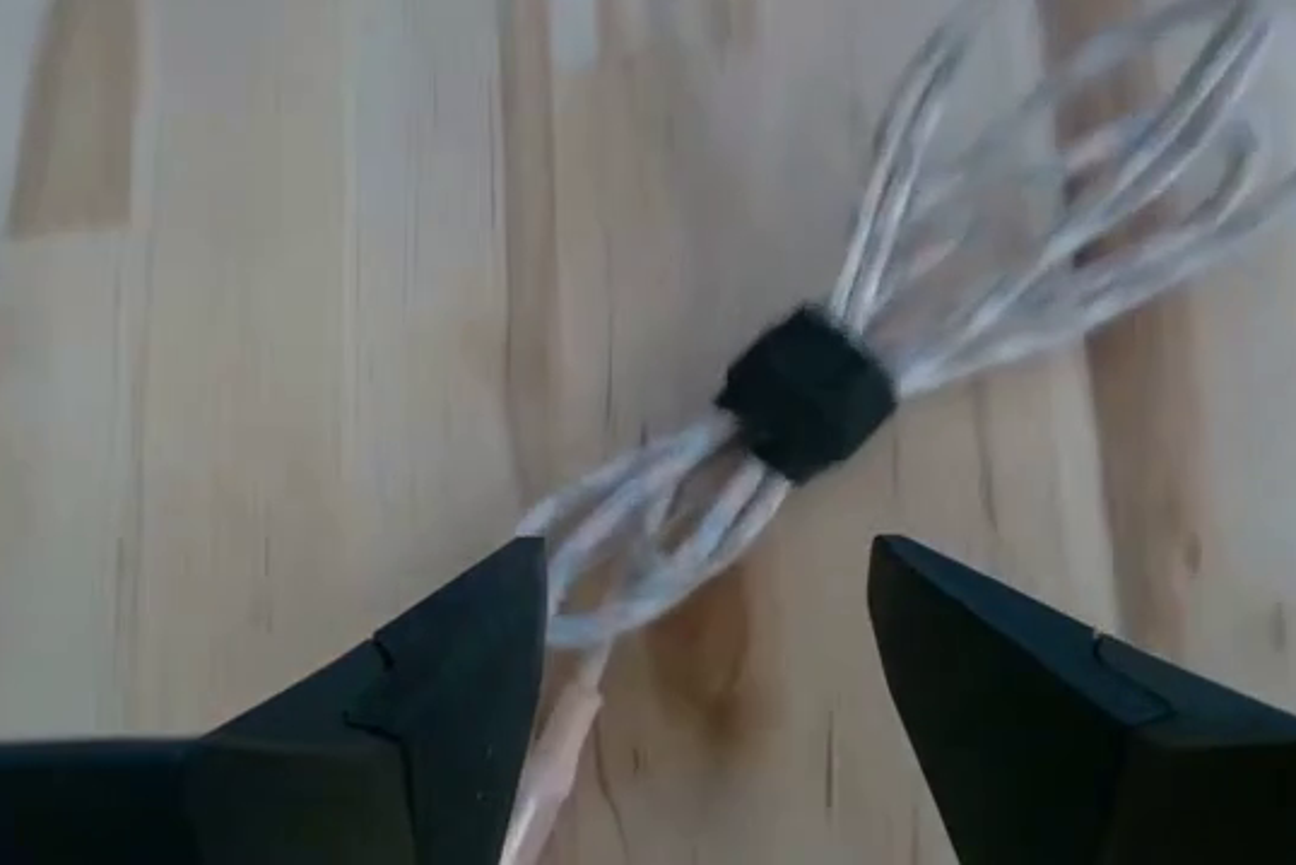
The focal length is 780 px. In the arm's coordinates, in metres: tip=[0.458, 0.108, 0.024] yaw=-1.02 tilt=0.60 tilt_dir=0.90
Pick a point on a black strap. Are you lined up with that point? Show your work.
Black strap: at (805, 389)
Where the gripper would land if it went straight down: (733, 565)
Offset right in the picture ≈ 0.012 m
Offset up in the picture ≈ 0.027 m
Picture right, in the arm's axes = (cos(yaw), sin(yaw)) = (cos(-1.02), sin(-1.02)) = (0.523, -0.852)
Picture up, in the arm's axes = (-sin(yaw), cos(yaw)) = (0.852, 0.523)
Move = offset right * picture right + offset up * picture up = 0.012 * (0.523, -0.852) + 0.027 * (0.852, 0.523) = (0.029, 0.004) m
New position = tip + move = (0.458, 0.108) + (0.029, 0.004) = (0.487, 0.112) m
Length of the move = sqrt(0.029^2 + 0.004^2) = 0.029 m
Lined up (within 0.02 m)? 0.029 >= 0.02, so no
